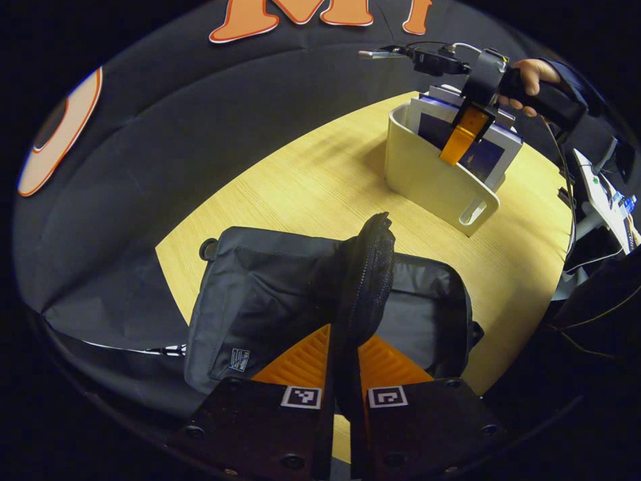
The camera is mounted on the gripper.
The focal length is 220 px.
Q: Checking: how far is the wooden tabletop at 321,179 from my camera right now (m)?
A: The wooden tabletop at 321,179 sits about 0.483 m away.
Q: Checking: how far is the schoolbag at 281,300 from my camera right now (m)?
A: The schoolbag at 281,300 sits about 0.287 m away.
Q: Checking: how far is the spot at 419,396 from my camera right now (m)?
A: The spot at 419,396 sits about 0.054 m away.
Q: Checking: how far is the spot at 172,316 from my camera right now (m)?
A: The spot at 172,316 sits about 0.546 m away.
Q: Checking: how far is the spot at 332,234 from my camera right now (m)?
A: The spot at 332,234 sits about 0.416 m away.
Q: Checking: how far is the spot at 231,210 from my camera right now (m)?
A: The spot at 231,210 sits about 0.487 m away.
